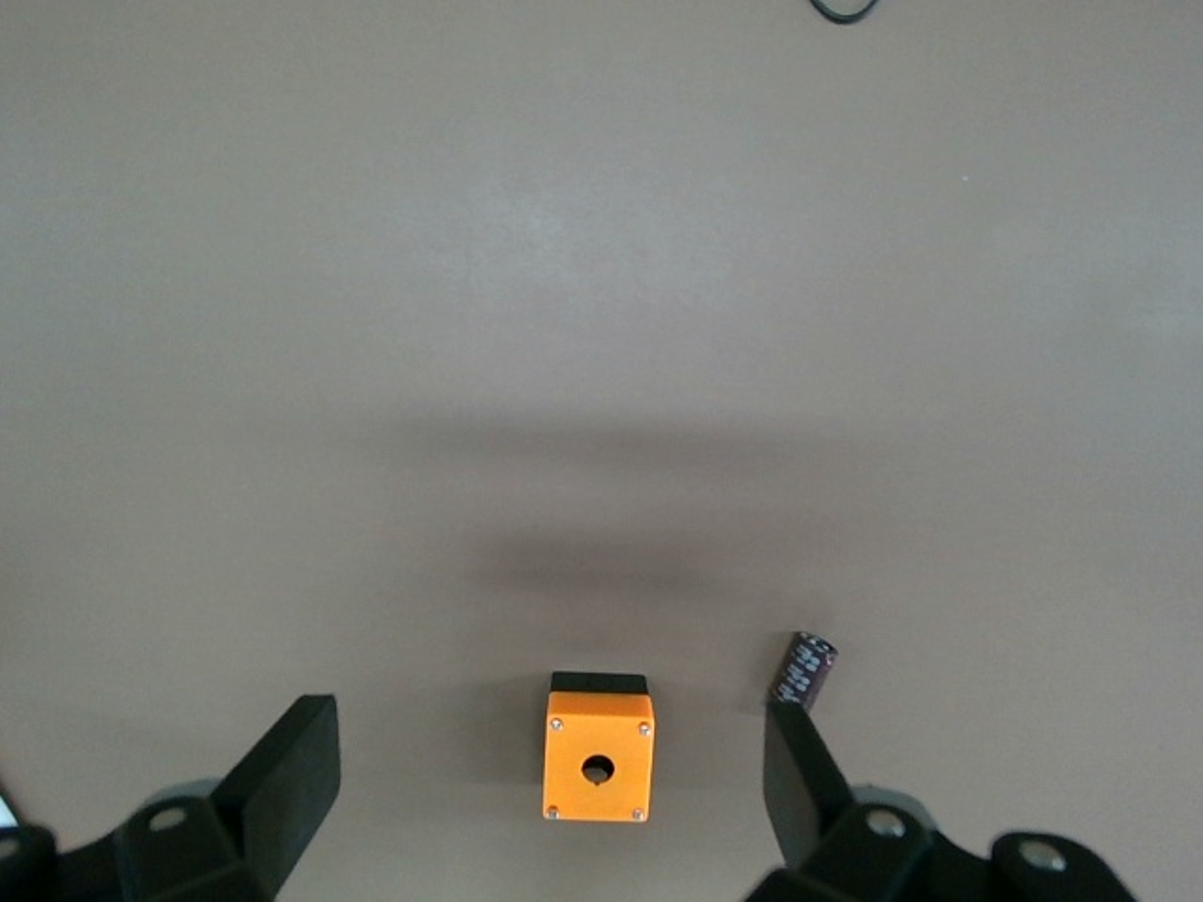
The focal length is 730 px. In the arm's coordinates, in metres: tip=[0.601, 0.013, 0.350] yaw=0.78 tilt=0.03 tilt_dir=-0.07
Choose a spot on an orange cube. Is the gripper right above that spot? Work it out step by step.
Orange cube: pixel (602, 754)
Spot straight below the gripper: (575, 469)
Error right in the picture ~ 0.015 m
Error up in the picture ~ -0.185 m
Picture right, in the arm's axes = (cos(yaw), sin(yaw)) = (cos(0.78), sin(0.78)) = (0.711, 0.703)
Picture up, in the arm's axes = (-sin(yaw), cos(yaw)) = (-0.703, 0.711)
Move = error right * picture right + error up * picture up = 0.015 * (0.711, 0.703) + (-0.185) * (-0.703, 0.711) = (0.141, -0.121) m
Goal = tip + move = (0.601, 0.013) + (0.141, -0.121) = (0.742, -0.108) m
Distance to move = sqrt(0.141**2 + (-0.121)**2) = 0.186 m
Lined up (within 0.02 m)? 0.186 >= 0.02, so no
